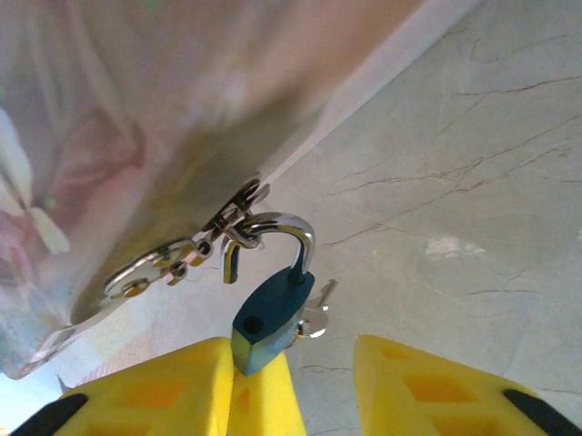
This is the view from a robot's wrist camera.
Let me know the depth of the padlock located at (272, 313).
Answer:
About 3.9 inches from the camera.
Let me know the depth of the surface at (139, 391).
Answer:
About 2.8 inches from the camera.
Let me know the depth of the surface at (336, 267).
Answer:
About 5.5 inches from the camera.
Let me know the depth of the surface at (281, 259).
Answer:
About 6.0 inches from the camera.
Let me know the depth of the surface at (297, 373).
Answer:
About 7.3 inches from the camera.
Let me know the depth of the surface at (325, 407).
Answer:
About 7.3 inches from the camera.
